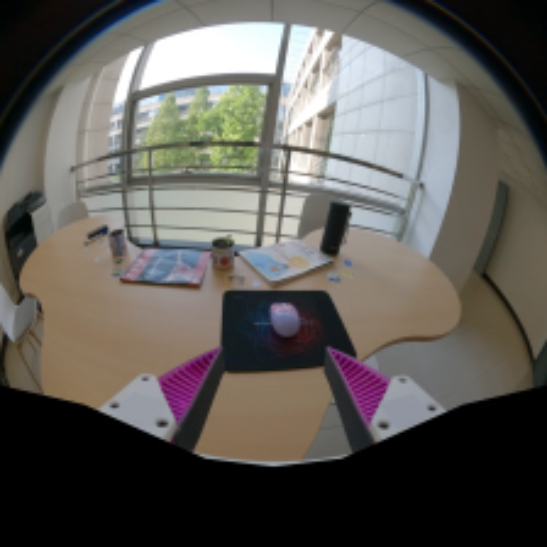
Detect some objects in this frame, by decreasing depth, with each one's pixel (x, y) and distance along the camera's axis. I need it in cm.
- white chair: [313, 216]; 148.5 cm
- white magazine: [289, 260]; 74.0 cm
- black cylindrical speaker: [338, 213]; 74.0 cm
- mug: [118, 247]; 63.7 cm
- red magazine: [169, 267]; 62.8 cm
- mug: [223, 257]; 62.0 cm
- white computer mouse: [284, 318]; 46.0 cm
- black mouse pad: [250, 343]; 44.1 cm

